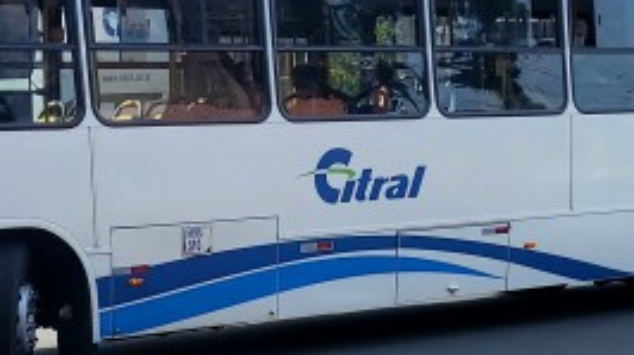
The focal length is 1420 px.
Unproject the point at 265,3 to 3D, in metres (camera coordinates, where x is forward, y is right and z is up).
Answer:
(10.57, -0.38, 1.29)

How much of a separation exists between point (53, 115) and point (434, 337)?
4.24m

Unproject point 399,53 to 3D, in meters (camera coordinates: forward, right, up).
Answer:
(11.43, 0.65, 0.98)

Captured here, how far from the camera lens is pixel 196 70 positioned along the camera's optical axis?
10.1m

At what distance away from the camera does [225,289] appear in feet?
33.5

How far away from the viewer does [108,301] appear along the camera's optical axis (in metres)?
9.57

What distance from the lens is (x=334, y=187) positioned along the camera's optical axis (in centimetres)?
1088

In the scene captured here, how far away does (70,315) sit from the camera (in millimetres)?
9565

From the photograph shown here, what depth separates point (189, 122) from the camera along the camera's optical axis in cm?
1009

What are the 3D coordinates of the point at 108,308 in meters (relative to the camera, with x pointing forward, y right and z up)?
(9.56, -1.41, -0.89)

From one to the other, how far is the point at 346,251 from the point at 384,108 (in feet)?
3.96

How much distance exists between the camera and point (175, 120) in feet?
32.9

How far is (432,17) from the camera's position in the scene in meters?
11.7

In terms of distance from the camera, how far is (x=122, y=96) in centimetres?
976

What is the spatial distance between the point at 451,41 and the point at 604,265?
2644 mm

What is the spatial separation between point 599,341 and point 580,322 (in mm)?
1138

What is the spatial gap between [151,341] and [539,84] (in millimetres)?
4000

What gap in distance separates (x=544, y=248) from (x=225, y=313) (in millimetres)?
3417
